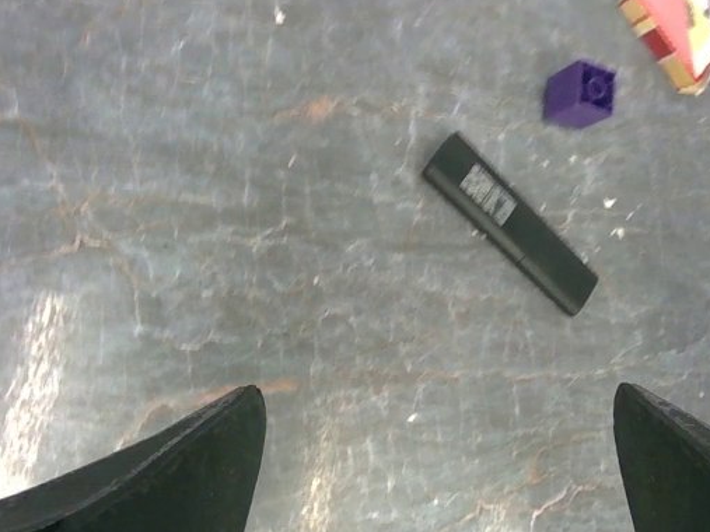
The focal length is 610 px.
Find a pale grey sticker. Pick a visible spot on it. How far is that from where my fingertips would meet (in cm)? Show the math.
Where the fingertips would meet: at (437, 397), depth ≈ 14.9 cm
Pale grey sticker: at (490, 196), depth ≈ 40.6 cm
Forward = object depth - fingertip depth = 40.6 - 14.9 = 25.7 cm
Right of the fingertips ≈ 3.2 cm
Down from the fingertips ≈ -10.2 cm
Distance = sqrt(forward^2 + right^2 + down^2) = sqrt(25.7^2 + 3.2^2 + (-10.2)^2) = 27.8 cm
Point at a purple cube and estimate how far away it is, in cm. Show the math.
Position in the image: (577, 102)
Opposite edges: (545, 92), (612, 96)
Apparent span = sqrt((612 - 545)^2 + (96 - 92)^2) = 67 px
Physical span ≈ 4.7 cm
Distance from the camera = focal length * physical span / apparent span = 610 * 4.7 / 67 = 42.8 cm
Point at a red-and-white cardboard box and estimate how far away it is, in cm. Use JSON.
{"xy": [672, 11], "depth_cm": 47.4}
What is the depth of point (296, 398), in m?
0.357
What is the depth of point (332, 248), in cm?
36.8
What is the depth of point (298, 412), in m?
0.357
